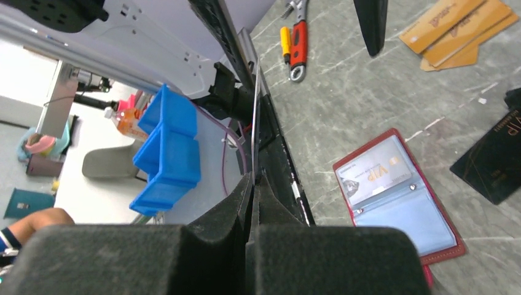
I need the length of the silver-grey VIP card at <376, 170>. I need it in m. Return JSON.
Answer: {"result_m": 0.087}
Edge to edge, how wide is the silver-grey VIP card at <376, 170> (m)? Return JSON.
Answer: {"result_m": 0.055}
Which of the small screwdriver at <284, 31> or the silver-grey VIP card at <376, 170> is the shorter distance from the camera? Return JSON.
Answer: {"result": "silver-grey VIP card"}
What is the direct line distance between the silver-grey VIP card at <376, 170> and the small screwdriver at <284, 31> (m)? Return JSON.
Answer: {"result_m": 0.374}
